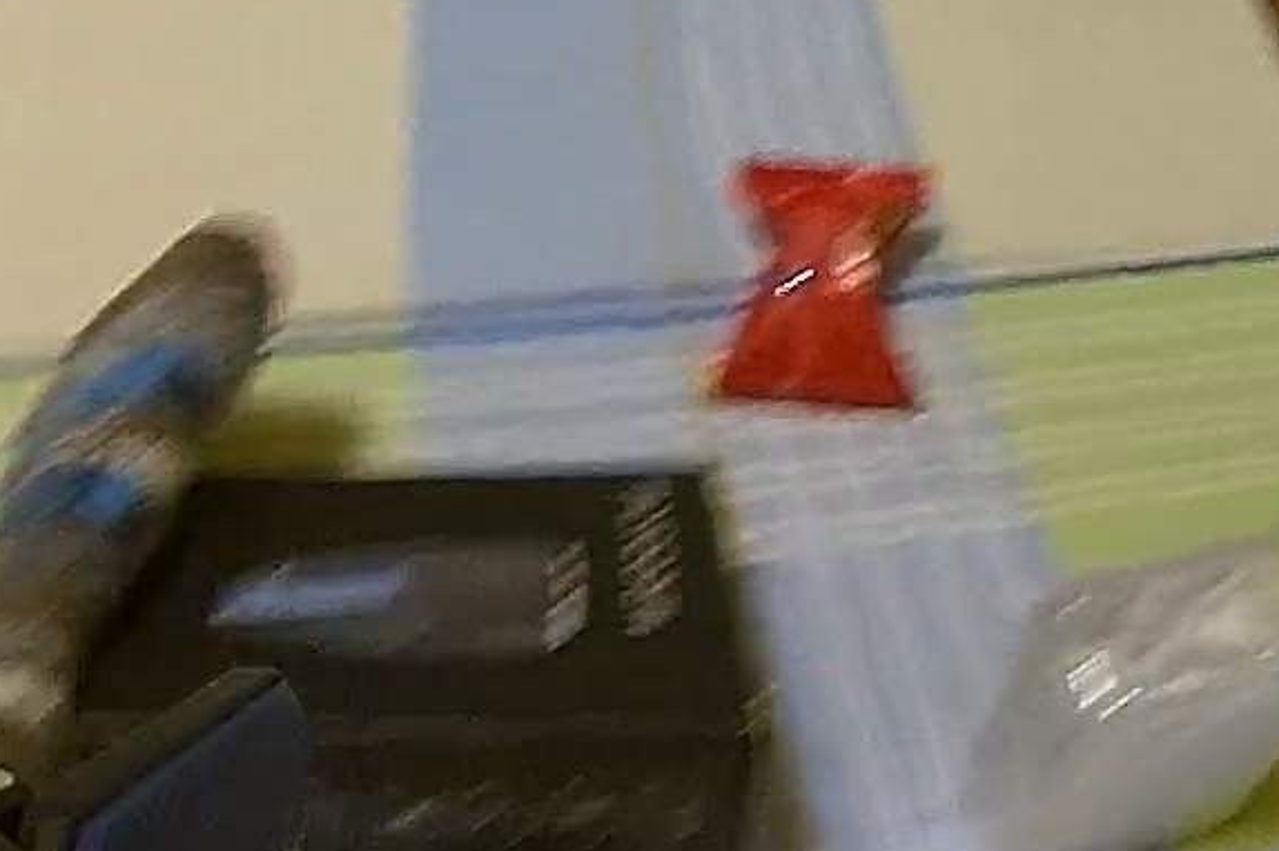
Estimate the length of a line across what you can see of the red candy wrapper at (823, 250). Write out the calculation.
True span ~ 6.4 cm
Endpoints: (812, 408), (830, 161)
Apparent span = sqrt((830 - 812)**2 + (408 - 161)**2) = 248 px
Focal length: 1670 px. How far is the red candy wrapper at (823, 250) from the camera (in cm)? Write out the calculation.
Depth = focal length * true span / apparent span = 1670 * 6.4 / 248 = 43.1 cm
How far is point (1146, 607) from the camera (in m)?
0.282
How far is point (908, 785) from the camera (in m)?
0.343
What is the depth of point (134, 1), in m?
0.482
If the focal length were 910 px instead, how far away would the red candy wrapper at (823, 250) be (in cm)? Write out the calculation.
Depth = focal length * true span / apparent span = 910 * 6.4 / 248 = 23.5 cm
